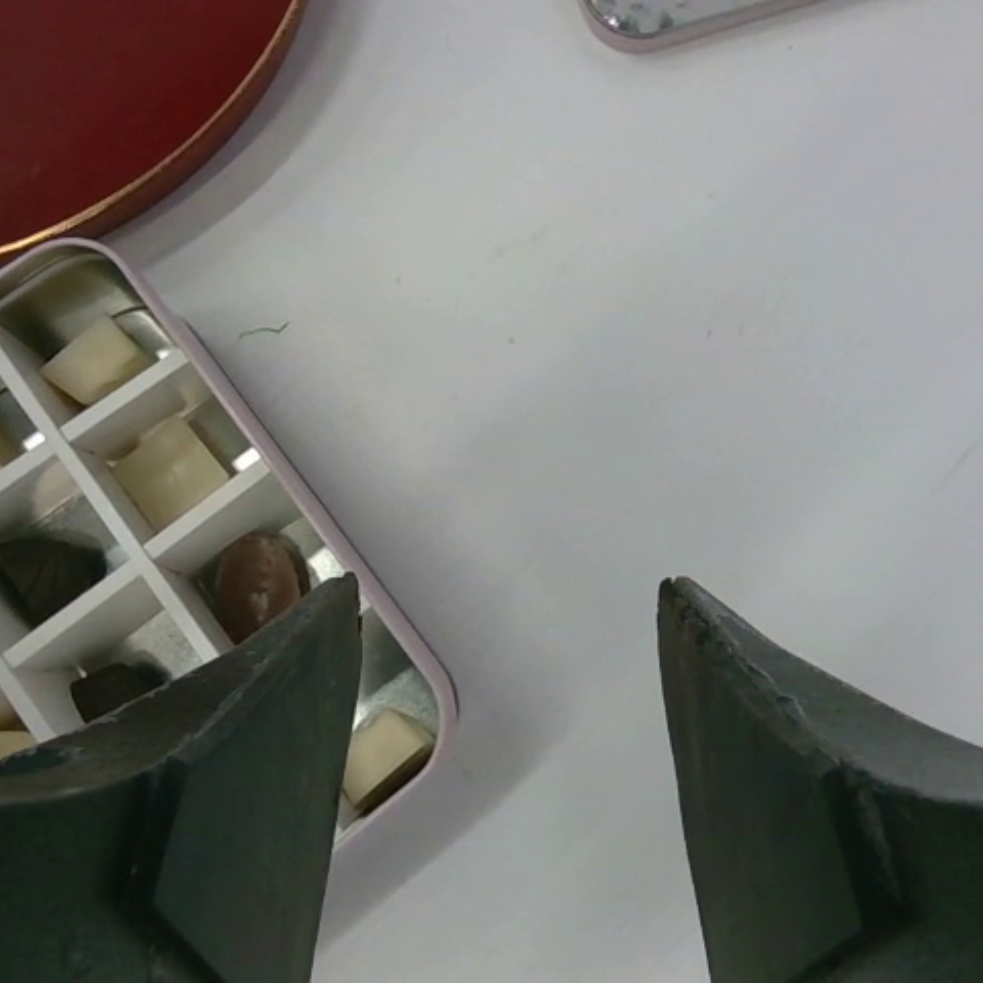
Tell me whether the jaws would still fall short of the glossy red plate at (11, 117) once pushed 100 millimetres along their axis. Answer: Yes
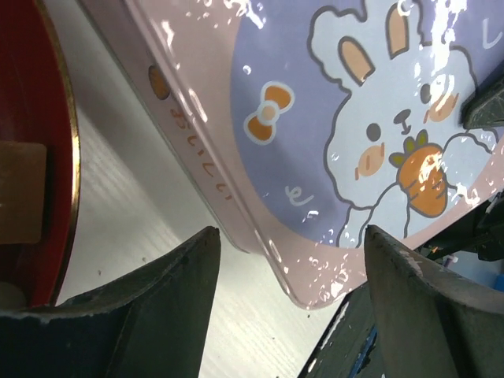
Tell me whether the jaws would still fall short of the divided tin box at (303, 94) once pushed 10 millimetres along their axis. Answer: Yes
